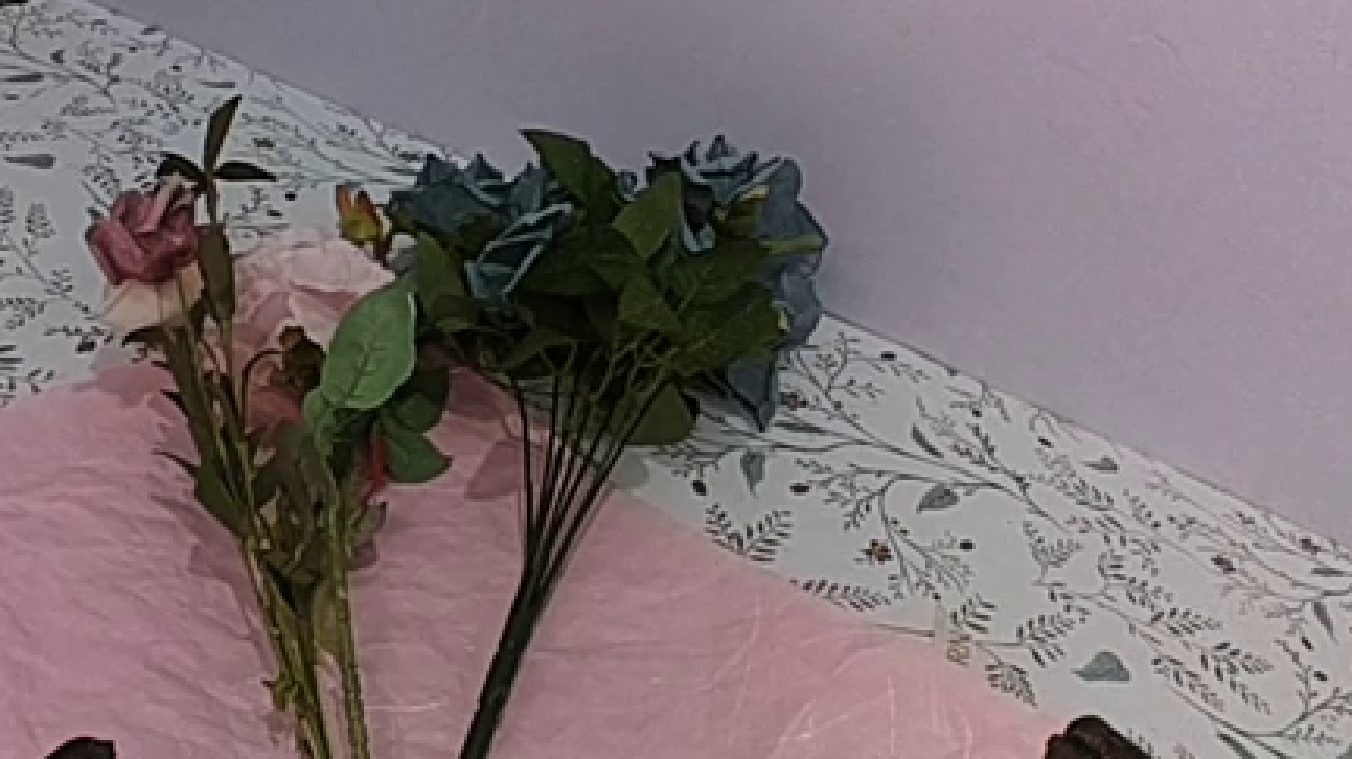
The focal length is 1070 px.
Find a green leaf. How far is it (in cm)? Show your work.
Location: (371, 355)
Endpoints: (368, 296), (368, 409)
Apparent size = 409 - 296 = 113 px
Real size: about 4.3 cm
Distance = focal length * real size / apparent size = 1070 * 4.3 / 113 = 40.7 cm
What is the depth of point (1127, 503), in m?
0.516
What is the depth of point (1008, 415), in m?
0.565
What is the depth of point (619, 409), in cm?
44.6
